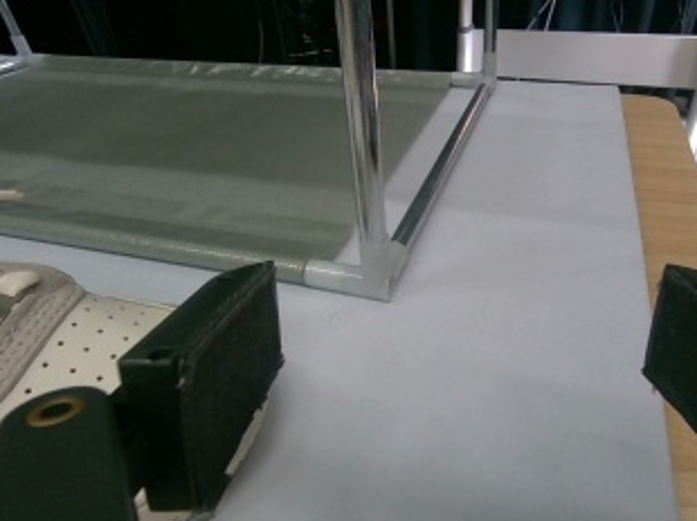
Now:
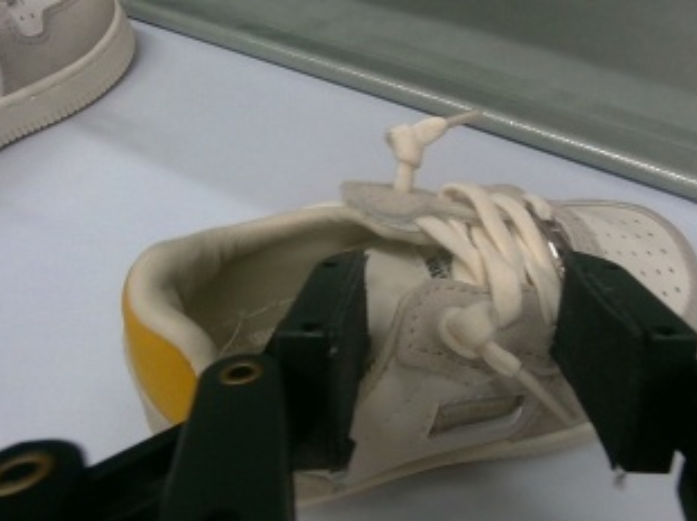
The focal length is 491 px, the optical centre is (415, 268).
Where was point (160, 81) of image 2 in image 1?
out of view
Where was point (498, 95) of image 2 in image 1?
[148, 220]
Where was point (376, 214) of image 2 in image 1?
out of view
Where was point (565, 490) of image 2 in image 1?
out of view
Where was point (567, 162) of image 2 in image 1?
[189, 270]
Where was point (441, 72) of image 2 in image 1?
[103, 209]
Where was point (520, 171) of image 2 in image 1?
[133, 286]
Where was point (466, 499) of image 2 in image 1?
out of view
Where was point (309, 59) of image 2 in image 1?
out of view
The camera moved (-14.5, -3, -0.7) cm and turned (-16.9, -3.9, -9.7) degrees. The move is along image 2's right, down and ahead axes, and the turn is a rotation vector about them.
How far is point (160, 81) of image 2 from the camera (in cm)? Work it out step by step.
In image 1: out of view, so can't triangulate
Estimated depth ≈ 23.8 cm
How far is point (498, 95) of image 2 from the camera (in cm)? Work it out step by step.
In image 1: (148, 220)
Lens distortion: small
With the camera's turn undone = (148, 220) rotated by (16.9, 3.9, 9.7) degrees = (193, 24)
Shift in x = 193 − 498 = -305 px
Pixels from centre = 193 − 415 = -222 px
Depth = (focal length × move right − pixels from centre × move ahead) / shift = (491 × (-14.5) − (-222) × (-0.7)) / (-305) = (-7119.5 − 155.4) / (-305) = -7274.9 / (-305) = 23.9 cm
